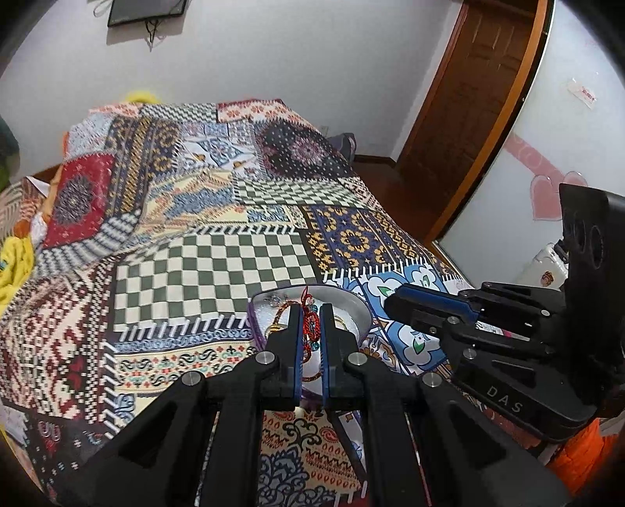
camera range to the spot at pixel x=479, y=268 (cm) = 101
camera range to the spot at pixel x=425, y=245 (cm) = 128
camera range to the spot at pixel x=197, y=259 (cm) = 21
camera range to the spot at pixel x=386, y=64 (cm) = 130
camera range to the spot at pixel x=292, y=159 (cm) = 58
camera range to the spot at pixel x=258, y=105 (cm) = 62
